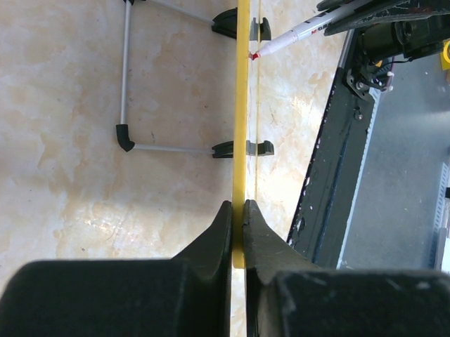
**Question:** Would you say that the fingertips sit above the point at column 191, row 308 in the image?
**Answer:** yes

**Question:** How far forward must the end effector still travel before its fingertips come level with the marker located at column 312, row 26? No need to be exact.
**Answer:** 121 millimeters

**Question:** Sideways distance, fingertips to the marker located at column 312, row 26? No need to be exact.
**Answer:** 48 millimeters right

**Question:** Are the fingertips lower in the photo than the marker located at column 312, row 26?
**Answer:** yes

